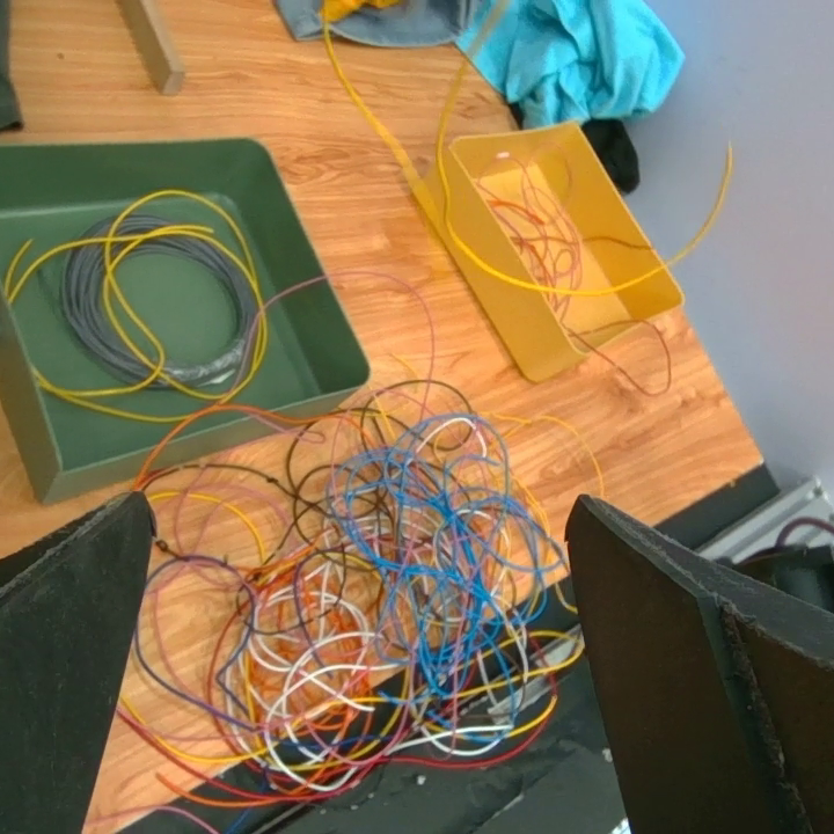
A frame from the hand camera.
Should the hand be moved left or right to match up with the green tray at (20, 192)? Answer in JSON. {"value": "left"}
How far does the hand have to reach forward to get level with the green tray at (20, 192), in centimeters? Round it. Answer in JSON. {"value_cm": 30}
